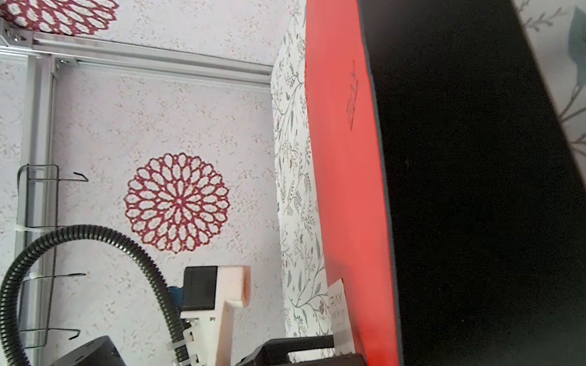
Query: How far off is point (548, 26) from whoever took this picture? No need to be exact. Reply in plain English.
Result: Somewhere near 0.13 meters.
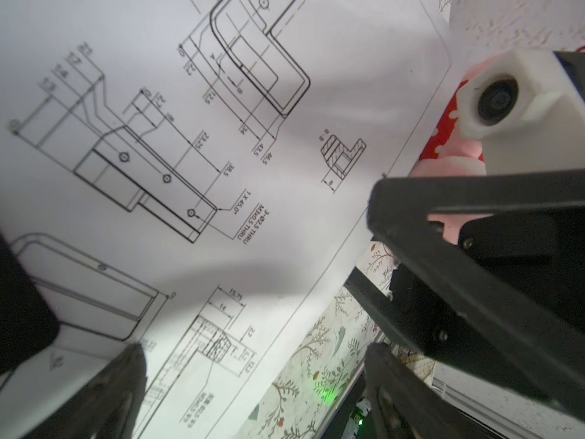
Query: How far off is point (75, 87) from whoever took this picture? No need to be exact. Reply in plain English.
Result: Somewhere near 0.06 meters.
